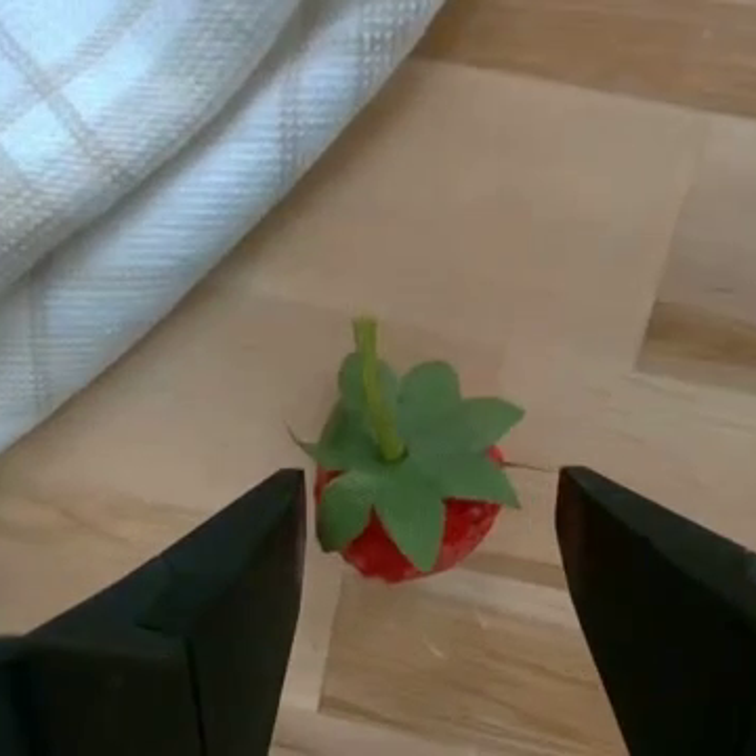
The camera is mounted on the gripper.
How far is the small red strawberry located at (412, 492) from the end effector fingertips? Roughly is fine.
Close to 1 cm.
